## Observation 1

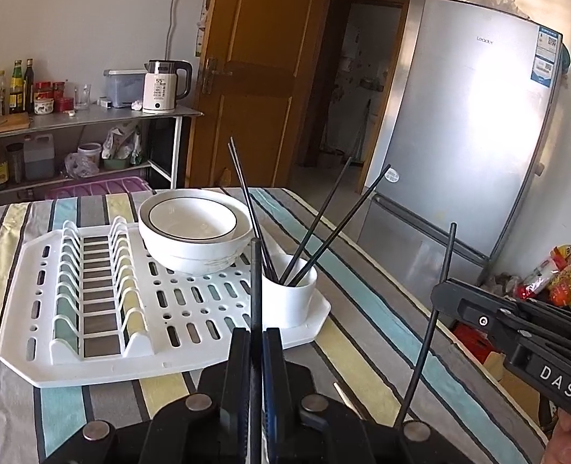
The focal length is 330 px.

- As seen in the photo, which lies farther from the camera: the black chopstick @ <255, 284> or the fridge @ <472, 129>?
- the fridge
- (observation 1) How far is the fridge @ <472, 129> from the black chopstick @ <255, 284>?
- 99.5 centimeters
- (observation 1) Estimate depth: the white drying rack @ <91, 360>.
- 26.3 centimeters
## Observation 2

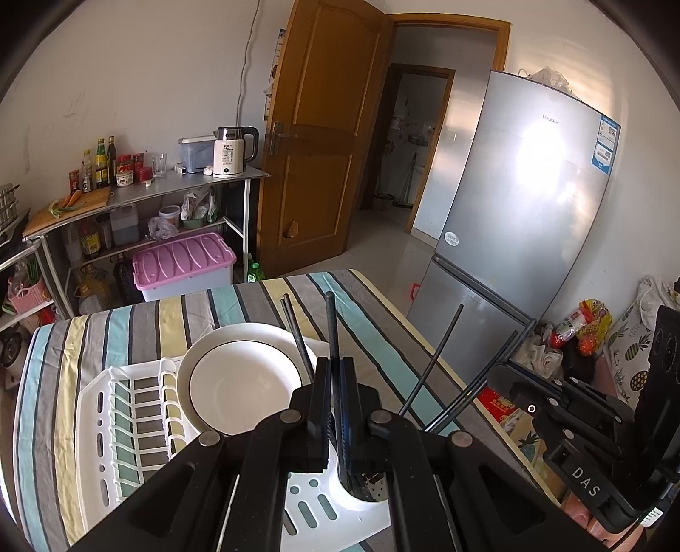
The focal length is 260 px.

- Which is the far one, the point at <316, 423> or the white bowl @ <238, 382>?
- the white bowl @ <238, 382>
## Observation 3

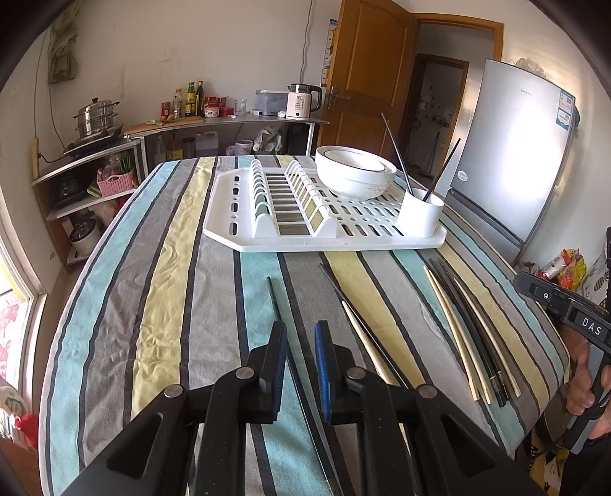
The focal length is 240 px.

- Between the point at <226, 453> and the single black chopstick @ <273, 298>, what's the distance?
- 18.6 centimeters
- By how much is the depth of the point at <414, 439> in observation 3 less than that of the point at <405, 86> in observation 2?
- 238.5 centimeters
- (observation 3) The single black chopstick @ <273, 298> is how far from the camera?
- 23.0 centimeters
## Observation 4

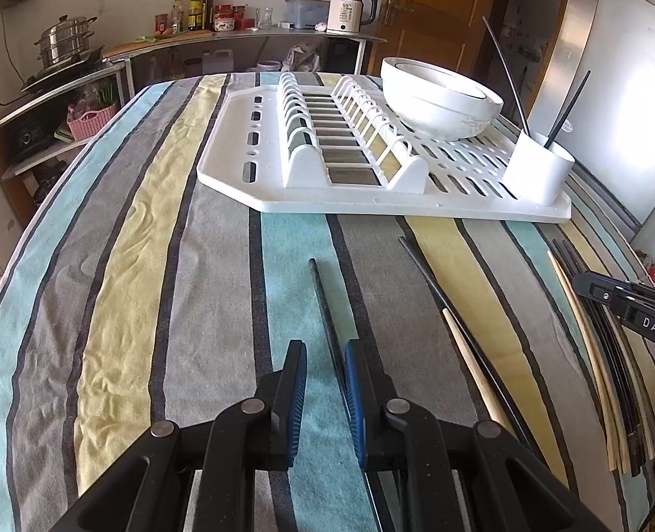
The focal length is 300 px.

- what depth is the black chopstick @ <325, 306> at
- 15.5 centimeters
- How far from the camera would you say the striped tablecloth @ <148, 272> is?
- 15.4 centimeters
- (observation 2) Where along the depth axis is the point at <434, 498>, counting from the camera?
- 4.5 centimeters
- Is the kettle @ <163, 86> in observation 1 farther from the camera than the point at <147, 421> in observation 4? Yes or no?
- yes
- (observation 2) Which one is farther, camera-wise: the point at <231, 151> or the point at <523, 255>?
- the point at <231, 151>
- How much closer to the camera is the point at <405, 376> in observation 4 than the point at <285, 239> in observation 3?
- 15.0 centimeters
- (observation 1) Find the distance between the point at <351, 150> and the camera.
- 391.9 centimeters
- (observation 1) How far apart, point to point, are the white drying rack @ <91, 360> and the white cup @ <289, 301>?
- 21.9 centimeters
